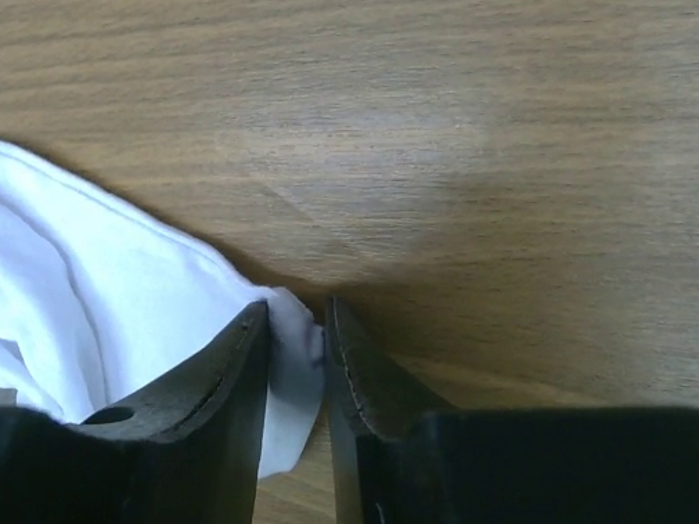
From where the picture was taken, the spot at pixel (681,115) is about 11 cm away.
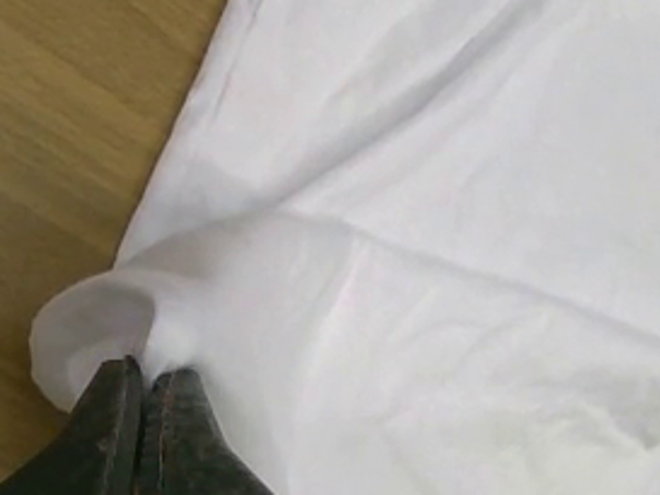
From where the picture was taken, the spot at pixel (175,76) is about 28 cm away.
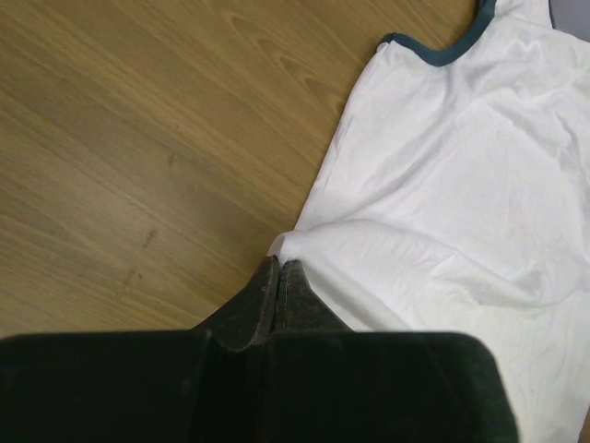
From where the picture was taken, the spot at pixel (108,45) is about 25 cm away.
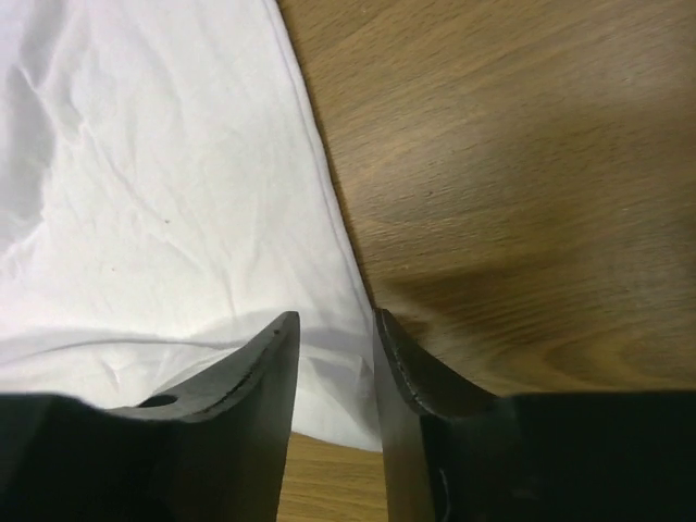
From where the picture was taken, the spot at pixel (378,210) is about 16 cm away.
